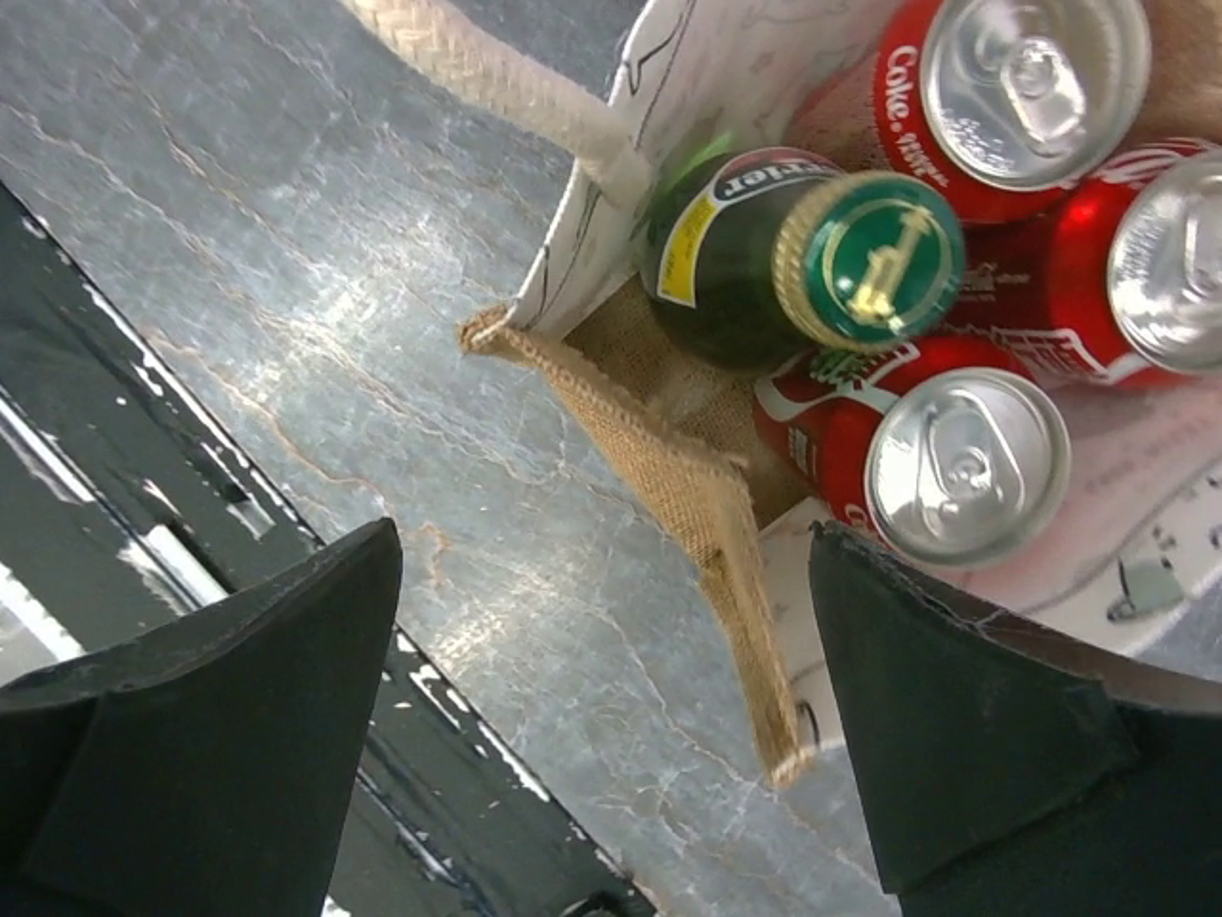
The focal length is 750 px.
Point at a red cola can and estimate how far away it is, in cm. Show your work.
Location: (930, 447)
Opposite edges: (797, 470), (1066, 437)
Apparent size = sqrt((1066 - 797)^2 + (470 - 437)^2) = 271 px
Actual size ≈ 7.0 cm
Distance = focal length * actual size / apparent size = 750 * 7.0 / 271 = 19.4 cm
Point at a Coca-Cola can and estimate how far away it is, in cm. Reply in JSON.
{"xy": [1100, 287], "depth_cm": 18.5}
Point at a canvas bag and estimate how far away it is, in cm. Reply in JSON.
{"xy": [707, 67], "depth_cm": 20.5}
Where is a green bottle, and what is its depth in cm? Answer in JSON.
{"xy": [821, 256], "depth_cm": 11.3}
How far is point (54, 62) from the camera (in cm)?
28.8
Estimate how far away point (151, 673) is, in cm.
7.5
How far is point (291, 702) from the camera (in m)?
0.098
